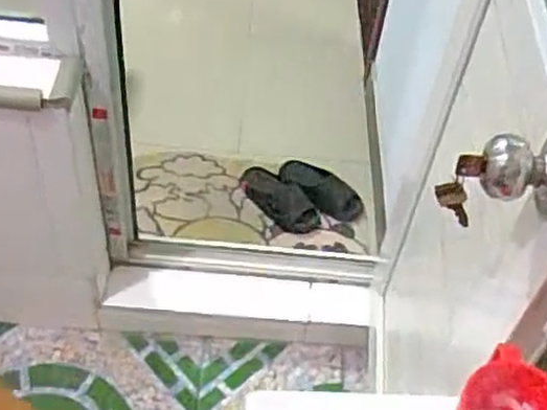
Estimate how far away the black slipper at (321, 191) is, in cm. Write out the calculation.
Edge pixels: (288, 160), (358, 219)
Actual size parallel to the image plane ≈ 25.3 cm
Size in pixels = sqrt((358 - 288)^2 + (219 - 160)^2) = 92 px
Focal length ≈ 690 px
Distance from the camera = focal length * actual size / size in pixels = 690 * 25.3 / 92 = 189.8 cm
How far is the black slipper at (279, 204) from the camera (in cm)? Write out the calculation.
Edge pixels: (247, 168), (313, 230)
Actual size parallel to the image plane ≈ 25.0 cm
Size in pixels = sqrt((313 - 247)^2 + (230 - 168)^2) = 91 px
Distance from the camera = focal length * actual size / size in pixels = 690 * 25.0 / 91 = 189.6 cm
